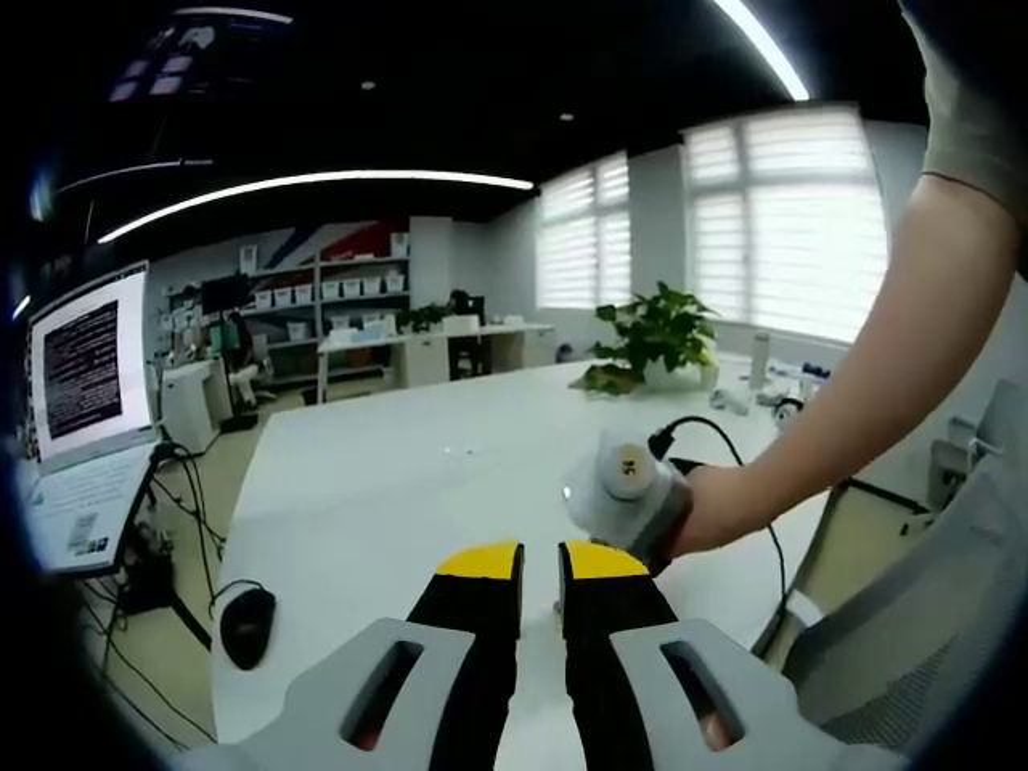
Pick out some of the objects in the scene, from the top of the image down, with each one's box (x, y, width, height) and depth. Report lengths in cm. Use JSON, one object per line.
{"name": "white window blind", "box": [536, 154, 95, 156], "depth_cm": 386.2}
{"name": "white storage bin", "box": [361, 276, 21, 20], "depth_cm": 487.8}
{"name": "green potted plant", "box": [583, 281, 132, 114], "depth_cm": 98.2}
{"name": "white storage bin", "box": [275, 288, 17, 19], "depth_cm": 411.7}
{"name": "green potted plant", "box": [397, 304, 54, 30], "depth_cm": 347.9}
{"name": "white storage bin", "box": [288, 321, 22, 21], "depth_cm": 434.8}
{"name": "white desk", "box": [318, 323, 238, 80], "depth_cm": 306.3}
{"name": "white desk", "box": [212, 363, 615, 408], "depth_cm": 45.0}

